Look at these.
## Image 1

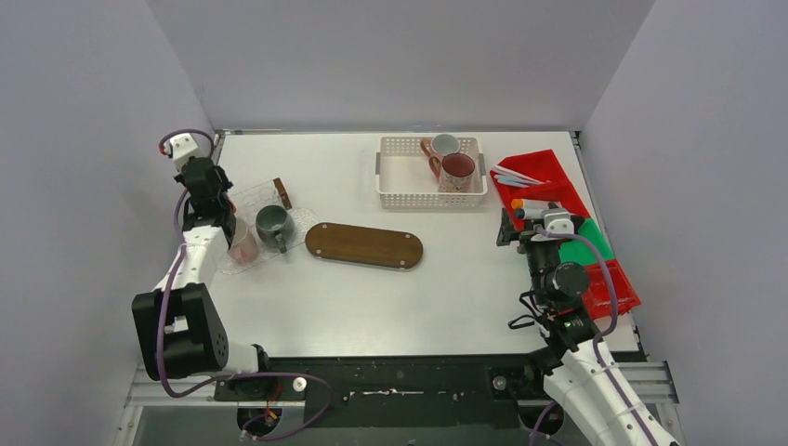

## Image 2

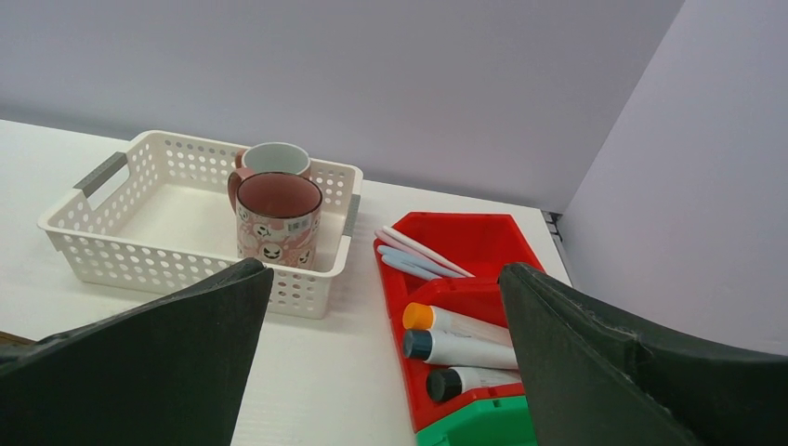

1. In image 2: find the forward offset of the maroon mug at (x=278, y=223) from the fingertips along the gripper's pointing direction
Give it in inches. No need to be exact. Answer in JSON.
{"answer_in": 6}
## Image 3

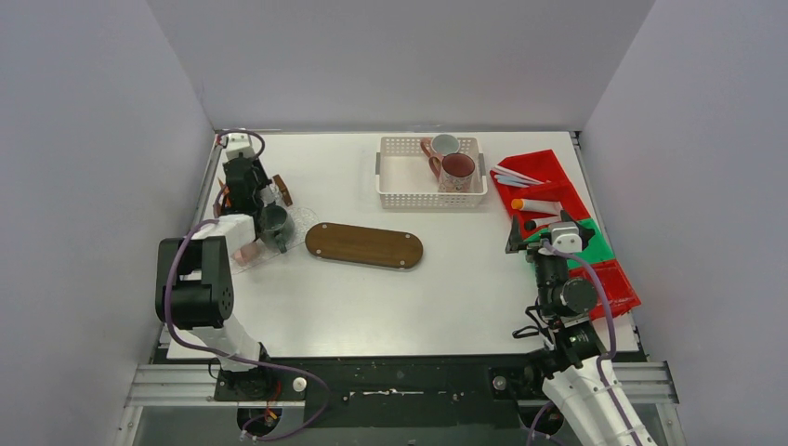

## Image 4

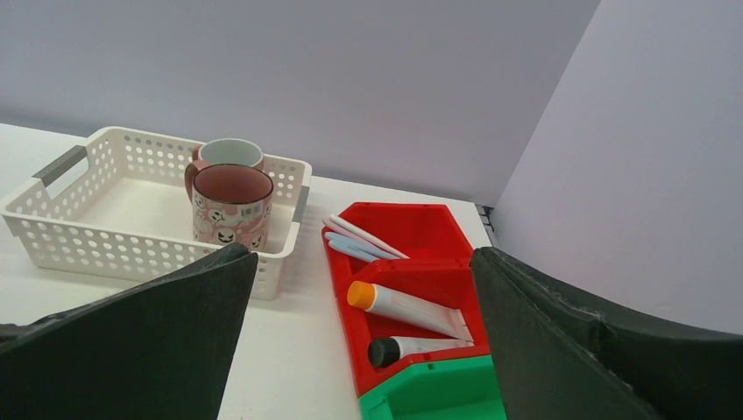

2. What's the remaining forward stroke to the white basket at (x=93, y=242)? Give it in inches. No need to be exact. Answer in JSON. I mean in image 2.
{"answer_in": 6}
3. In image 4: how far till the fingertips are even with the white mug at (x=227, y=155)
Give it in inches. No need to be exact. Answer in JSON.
{"answer_in": 12}
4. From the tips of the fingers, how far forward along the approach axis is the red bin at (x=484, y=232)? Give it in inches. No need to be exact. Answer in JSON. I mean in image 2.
{"answer_in": 10}
